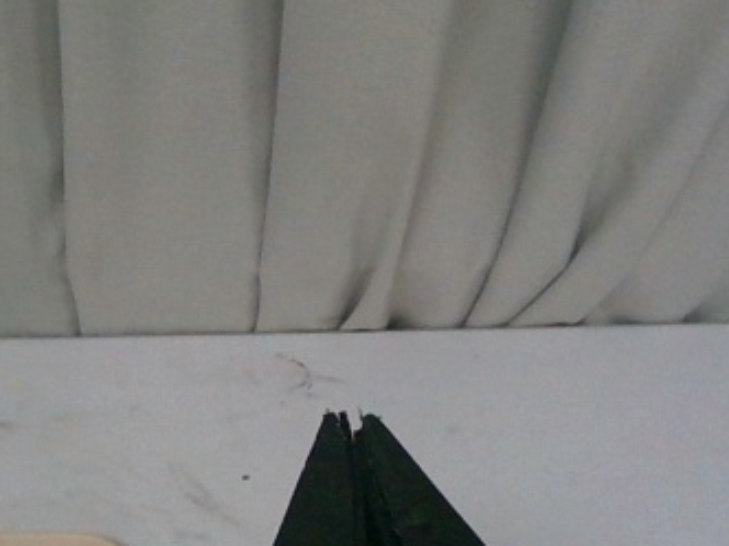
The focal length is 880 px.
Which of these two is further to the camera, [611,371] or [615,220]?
[611,371]

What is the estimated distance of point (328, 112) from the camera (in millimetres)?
388

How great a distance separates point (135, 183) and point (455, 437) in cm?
20.5

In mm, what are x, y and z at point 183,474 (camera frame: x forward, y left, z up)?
(419, 88, -98)

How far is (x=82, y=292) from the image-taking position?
0.459m

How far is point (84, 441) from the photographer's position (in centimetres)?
42.9

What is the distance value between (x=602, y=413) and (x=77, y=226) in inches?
11.35

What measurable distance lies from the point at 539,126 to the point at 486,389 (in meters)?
0.149

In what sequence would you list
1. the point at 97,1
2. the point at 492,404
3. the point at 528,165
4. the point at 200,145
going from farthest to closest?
the point at 492,404 > the point at 528,165 > the point at 200,145 > the point at 97,1

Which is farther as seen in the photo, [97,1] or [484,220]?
[484,220]

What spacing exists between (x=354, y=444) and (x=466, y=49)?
330 mm

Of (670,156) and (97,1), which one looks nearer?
(97,1)

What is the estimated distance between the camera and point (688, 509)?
1.424 feet

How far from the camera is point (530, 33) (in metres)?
0.402

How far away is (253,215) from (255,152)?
1.53 inches

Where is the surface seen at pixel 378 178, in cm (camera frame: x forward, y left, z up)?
(41.9, -0.6, 4.5)

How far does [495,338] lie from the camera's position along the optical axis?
52.5cm

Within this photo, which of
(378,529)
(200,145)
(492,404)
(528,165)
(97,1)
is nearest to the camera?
(378,529)

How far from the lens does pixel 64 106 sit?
0.373m

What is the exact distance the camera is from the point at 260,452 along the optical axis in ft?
1.428

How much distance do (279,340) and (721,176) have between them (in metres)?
0.246

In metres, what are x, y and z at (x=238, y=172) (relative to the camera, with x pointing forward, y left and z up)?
(0.415, 0.061, 0.049)

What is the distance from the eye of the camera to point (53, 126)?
384mm
